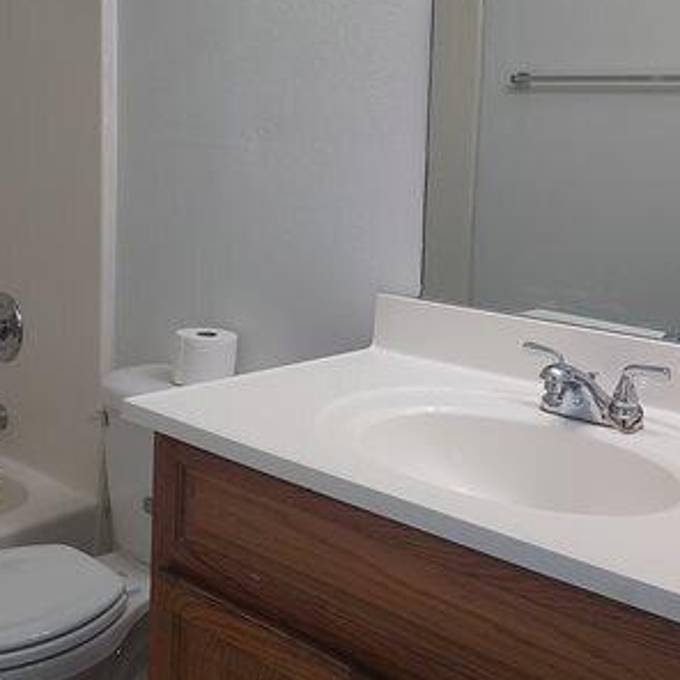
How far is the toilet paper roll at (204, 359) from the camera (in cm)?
164.9
